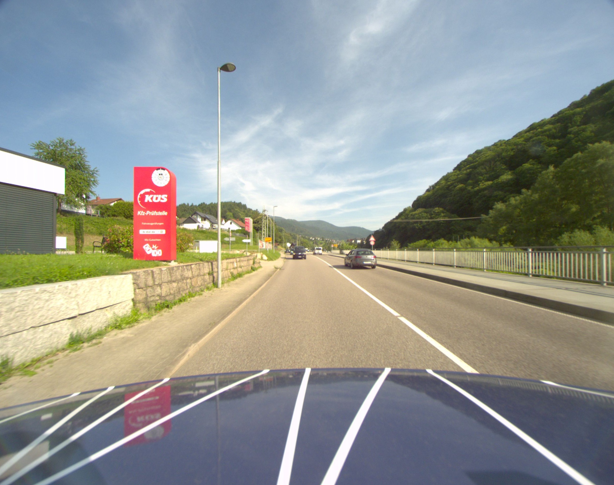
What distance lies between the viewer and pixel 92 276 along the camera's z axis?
4884 millimetres

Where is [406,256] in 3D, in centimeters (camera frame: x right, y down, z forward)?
(895, 130, 2089)

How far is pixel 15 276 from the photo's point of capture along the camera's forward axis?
411 cm

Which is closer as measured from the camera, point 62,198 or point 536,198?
point 62,198

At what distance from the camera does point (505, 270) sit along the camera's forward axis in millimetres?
10314

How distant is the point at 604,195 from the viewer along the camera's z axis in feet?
166

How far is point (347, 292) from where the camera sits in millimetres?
8612

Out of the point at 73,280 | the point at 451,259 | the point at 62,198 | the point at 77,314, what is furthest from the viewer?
the point at 451,259

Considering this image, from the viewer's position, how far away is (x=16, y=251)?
24.6 feet

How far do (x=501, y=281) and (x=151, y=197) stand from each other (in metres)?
13.0

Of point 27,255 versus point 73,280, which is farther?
point 27,255

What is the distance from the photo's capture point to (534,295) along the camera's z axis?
6668 millimetres

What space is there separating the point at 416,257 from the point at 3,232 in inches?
857

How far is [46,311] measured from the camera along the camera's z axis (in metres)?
3.26

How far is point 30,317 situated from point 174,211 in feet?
17.3

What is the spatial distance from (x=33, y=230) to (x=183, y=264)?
4.90 meters

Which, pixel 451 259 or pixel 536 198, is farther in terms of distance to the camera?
pixel 536 198

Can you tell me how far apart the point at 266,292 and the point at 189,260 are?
3.35 meters

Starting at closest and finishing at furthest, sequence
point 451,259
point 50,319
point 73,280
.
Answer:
point 50,319 < point 73,280 < point 451,259

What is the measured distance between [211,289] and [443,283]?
9.35 metres

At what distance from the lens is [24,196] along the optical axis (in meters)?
7.74

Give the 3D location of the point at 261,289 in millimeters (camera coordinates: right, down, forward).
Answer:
(-1800, 1870, 9313)

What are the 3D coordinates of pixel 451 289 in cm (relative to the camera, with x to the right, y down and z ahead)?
(544, 177, 871)
